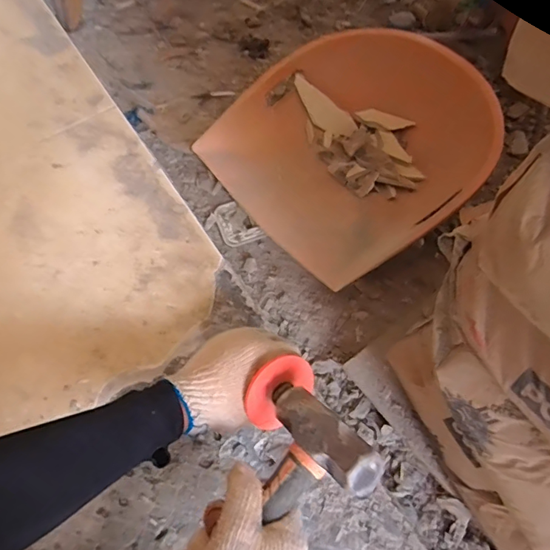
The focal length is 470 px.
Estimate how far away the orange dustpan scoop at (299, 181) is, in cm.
75.8
